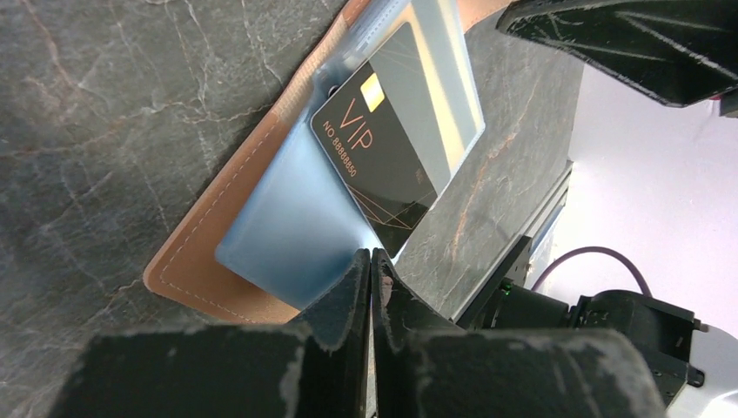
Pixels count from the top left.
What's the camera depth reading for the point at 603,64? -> 14.5cm
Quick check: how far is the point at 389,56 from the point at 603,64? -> 8.6cm
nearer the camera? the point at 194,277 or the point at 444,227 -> The point at 194,277
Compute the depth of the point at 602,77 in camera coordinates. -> 47.0cm
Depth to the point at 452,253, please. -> 26.4cm
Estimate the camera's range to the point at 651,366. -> 25.3cm
